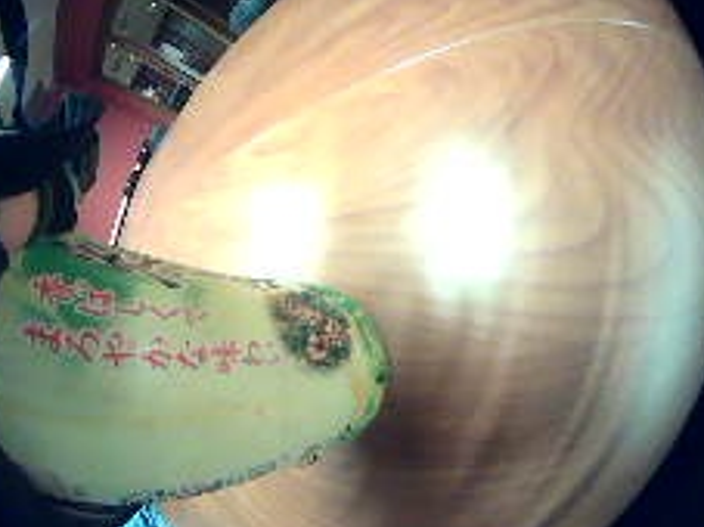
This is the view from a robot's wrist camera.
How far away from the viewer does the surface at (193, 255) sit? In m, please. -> 0.198 m
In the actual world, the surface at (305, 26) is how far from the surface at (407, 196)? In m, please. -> 0.252 m
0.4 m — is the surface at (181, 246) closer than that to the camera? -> yes
